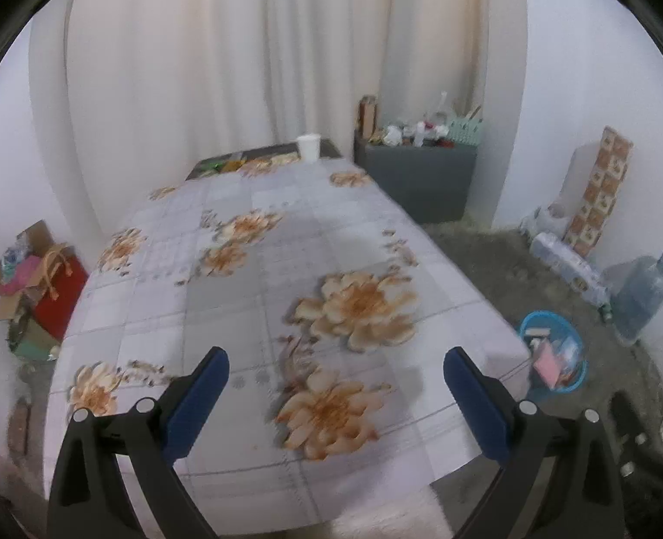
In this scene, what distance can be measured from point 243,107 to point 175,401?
1100 millimetres

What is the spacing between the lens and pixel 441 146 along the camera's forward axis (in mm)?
1005

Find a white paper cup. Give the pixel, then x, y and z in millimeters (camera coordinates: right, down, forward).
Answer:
(308, 147), at (-67, -358, 722)

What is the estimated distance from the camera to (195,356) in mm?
241

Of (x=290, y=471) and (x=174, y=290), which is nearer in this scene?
(x=290, y=471)

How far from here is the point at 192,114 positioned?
2.660 ft

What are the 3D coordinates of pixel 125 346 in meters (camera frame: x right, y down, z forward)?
(-0.252, 0.092, 0.243)

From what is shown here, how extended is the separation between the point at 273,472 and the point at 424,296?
23.8 cm

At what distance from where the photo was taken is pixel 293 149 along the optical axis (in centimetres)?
90.3

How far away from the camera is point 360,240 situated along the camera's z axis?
0.378 meters

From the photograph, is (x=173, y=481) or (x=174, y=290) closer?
(x=173, y=481)

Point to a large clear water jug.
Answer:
(642, 296)

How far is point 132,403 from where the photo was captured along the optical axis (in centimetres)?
19.1

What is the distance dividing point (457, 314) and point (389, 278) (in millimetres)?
91

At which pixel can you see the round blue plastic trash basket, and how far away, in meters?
(554, 359), 0.393 meters

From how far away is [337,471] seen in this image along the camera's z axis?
0.533 ft

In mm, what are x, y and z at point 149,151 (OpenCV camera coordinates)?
(-739, -486, 820)

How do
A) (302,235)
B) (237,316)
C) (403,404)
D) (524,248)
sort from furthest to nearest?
(524,248), (302,235), (237,316), (403,404)

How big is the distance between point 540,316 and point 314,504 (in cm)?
72.8

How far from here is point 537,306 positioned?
820 millimetres
